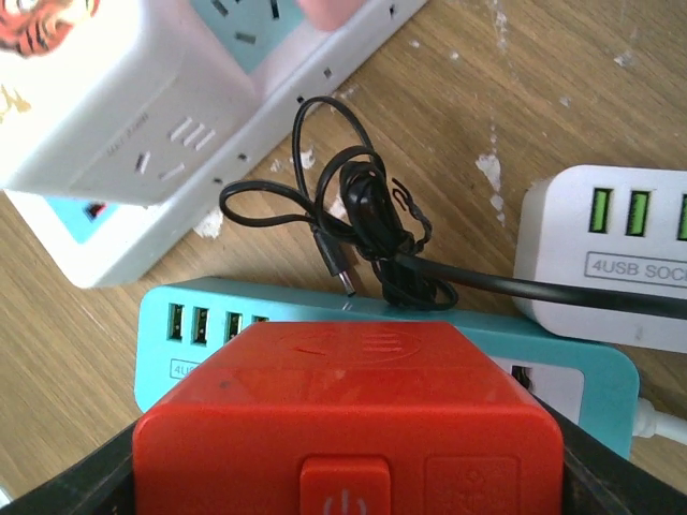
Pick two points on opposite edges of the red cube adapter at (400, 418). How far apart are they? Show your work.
Real span ≈ 5.7 cm
Edge pixels: (142, 418), (552, 418)
Span in pixels = 552 − 142 = 410 px
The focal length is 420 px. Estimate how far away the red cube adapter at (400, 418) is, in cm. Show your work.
Depth = focal length × real span / span in pixels = 420 × 5.7 / 410 = 5.8 cm
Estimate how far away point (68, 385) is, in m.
0.192
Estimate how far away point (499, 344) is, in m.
0.123
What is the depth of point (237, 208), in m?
0.171
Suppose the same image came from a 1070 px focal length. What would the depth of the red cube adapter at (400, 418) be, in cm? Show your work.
Depth = focal length × real span / span in pixels = 1070 × 5.7 / 410 = 14.9 cm
